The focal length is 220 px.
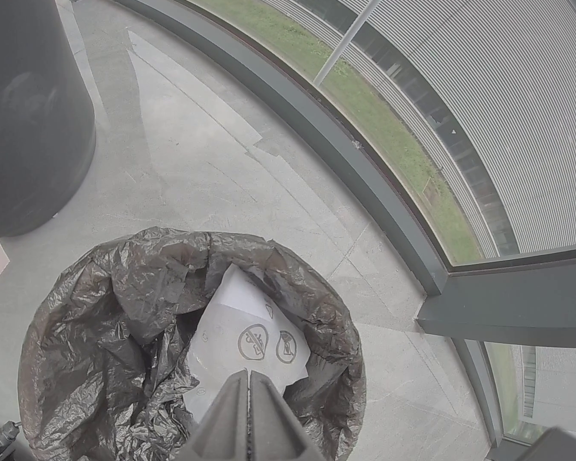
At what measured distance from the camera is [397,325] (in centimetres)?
45.7

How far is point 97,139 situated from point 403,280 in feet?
2.226

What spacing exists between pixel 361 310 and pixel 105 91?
671 mm

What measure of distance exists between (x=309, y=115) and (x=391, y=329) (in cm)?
47.6

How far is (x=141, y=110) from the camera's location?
1.064ft

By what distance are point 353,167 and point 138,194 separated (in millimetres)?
387

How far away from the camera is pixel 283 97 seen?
411 millimetres

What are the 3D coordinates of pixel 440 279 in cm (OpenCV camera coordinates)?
(37.7, 10.8, 48.8)

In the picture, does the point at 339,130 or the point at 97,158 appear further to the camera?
the point at 339,130

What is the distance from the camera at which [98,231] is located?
0.249 m

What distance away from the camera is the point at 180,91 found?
0.367 m

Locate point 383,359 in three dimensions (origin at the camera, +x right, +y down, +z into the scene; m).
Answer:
(0.222, 0.272, 0.429)

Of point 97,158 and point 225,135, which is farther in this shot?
point 225,135

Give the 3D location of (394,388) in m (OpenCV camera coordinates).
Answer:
(0.266, 0.354, 0.425)

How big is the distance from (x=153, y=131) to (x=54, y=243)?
24.6 cm

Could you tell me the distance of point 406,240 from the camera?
18.04 inches

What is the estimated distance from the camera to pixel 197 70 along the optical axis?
0.395 m

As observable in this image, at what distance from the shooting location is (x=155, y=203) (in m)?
0.299

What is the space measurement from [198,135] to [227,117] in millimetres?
73

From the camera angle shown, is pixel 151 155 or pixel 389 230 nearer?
pixel 151 155

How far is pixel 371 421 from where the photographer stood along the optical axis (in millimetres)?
382
